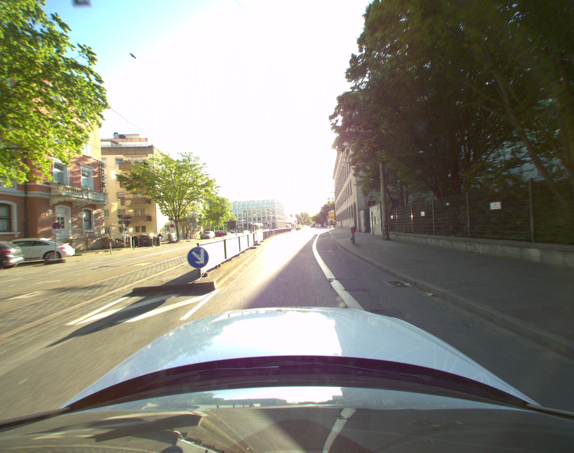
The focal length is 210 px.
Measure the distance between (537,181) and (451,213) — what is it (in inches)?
122

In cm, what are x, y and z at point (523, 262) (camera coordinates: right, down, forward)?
(645, 101, 597)

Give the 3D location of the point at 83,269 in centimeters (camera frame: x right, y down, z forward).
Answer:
(-960, 202, 992)

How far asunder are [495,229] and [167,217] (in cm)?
4286

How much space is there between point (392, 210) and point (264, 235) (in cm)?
1327

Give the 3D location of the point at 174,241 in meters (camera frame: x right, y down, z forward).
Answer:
(-17.19, 2.41, 31.78)

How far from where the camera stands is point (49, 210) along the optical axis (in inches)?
690

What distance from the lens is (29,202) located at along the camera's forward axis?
55.3ft

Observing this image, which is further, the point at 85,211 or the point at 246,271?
the point at 85,211

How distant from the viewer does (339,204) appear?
6431 cm

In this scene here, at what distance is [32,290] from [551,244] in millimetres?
14244

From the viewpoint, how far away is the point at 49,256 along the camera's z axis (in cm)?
1323

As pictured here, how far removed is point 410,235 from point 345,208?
35275 millimetres

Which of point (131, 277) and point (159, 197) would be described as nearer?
point (131, 277)

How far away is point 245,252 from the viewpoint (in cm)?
1122

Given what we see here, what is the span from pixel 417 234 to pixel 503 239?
5.38 metres

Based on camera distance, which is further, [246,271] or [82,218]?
[82,218]

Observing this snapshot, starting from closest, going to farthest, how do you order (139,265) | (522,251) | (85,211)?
(522,251) < (139,265) < (85,211)

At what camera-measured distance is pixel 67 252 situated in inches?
545

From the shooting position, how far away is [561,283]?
4.19m

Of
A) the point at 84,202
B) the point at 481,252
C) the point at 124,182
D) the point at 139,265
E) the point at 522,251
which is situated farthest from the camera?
the point at 124,182

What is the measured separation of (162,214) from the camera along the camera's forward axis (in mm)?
32077

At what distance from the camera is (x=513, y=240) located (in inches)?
267
